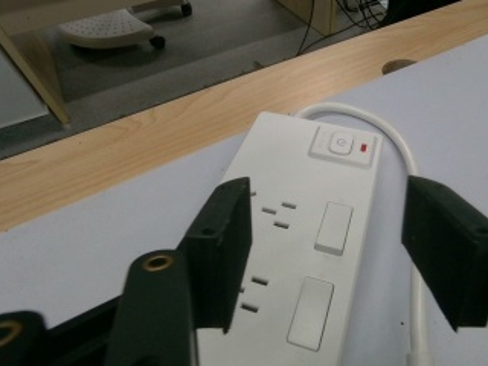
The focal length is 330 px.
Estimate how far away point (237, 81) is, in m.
0.329
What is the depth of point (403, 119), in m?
0.258
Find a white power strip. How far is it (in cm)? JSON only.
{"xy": [307, 160], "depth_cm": 19.9}
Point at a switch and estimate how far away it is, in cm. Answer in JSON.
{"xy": [305, 331], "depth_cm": 13.8}
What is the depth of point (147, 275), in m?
0.063
